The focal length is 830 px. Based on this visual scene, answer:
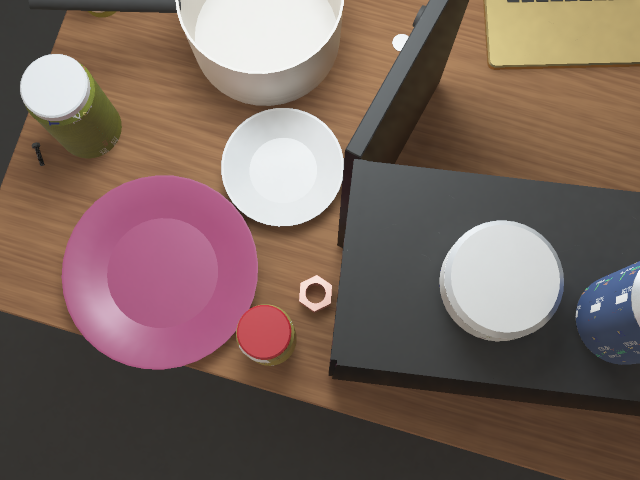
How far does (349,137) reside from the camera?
1.070 m

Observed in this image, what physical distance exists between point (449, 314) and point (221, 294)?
46.5 cm

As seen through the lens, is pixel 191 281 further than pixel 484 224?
Yes

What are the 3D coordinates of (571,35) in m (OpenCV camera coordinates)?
(0.327, -0.266, 1.082)

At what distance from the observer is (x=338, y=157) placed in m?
1.043

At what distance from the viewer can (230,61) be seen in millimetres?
1086

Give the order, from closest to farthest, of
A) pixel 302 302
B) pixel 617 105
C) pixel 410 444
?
pixel 302 302
pixel 617 105
pixel 410 444

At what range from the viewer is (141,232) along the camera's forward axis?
104.3 centimetres

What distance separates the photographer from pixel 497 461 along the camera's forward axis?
1.701m

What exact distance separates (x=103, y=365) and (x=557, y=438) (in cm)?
104.9

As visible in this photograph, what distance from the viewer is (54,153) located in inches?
42.04

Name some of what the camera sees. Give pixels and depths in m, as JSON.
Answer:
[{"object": "jar", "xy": [70, 105], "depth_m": 0.918}, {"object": "plate", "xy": [282, 167], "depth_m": 1.059}]

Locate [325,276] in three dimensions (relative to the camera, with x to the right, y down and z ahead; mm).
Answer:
(7, 45, 1036)

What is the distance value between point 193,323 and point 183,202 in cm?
15.2

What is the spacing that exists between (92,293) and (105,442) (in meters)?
0.791

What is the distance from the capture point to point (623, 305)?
51.5cm

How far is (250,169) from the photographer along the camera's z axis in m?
1.058

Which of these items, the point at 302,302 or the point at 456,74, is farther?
the point at 456,74
